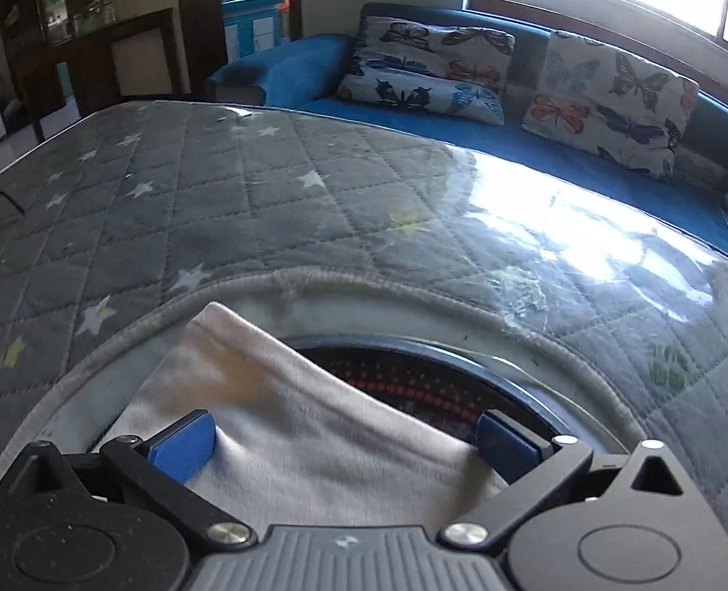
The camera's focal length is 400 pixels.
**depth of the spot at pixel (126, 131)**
38.4 centimetres

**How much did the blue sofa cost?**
I can't tell what the sofa cost just by looking at it.

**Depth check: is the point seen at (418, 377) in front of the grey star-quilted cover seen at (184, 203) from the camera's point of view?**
yep

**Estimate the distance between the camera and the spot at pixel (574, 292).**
21.0 centimetres

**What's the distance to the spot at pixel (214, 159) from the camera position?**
31.3 centimetres

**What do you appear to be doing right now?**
I seem to be handling a pale cloth on the table, perhaps to fold it, move it or wipe with it.

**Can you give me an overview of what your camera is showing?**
A piece of pale cloth is between my blue-padded gripper fingers, above a table with a grey quilted cover patterned with stars. The cover has a round opening showing a dark surface with red dots. Behind the table is a blue sofa with two butterfly-print cushions, near a bright window.

